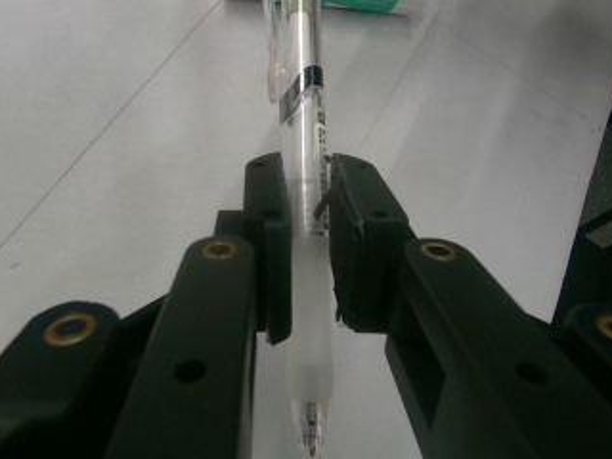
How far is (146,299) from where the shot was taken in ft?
0.465

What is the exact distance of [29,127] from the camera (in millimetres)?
148

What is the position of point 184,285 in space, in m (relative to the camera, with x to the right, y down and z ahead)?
(-0.020, 0.009, 0.066)

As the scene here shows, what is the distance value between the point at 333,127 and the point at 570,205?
122mm

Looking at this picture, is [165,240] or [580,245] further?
[580,245]

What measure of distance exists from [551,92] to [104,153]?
0.736 feet

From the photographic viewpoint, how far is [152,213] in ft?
0.496

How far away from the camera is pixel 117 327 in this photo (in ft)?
0.201

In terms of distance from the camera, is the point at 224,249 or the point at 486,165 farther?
the point at 486,165

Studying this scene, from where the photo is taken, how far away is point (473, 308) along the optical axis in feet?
0.213

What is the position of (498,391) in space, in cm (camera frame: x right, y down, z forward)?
(2.3, 1.9, 5.1)

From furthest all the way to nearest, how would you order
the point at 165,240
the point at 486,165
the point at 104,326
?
the point at 486,165
the point at 165,240
the point at 104,326

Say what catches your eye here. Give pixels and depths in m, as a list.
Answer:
- pen (299,115): 0.093 m

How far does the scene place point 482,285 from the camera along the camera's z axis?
0.231 ft

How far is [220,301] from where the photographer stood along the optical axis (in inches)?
2.51

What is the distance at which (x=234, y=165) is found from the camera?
0.544 ft

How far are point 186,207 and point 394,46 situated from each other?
133 millimetres

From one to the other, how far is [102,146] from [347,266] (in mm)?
117
